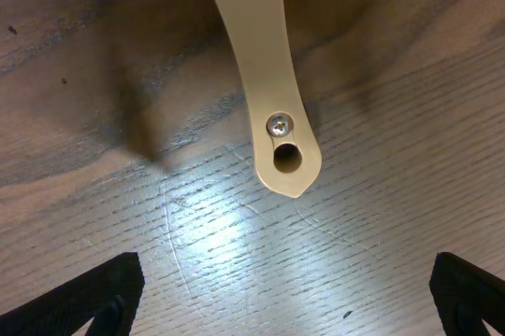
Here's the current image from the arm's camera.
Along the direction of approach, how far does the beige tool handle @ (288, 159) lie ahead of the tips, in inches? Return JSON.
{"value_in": 1.3}
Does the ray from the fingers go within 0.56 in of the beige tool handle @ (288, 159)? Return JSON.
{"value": false}
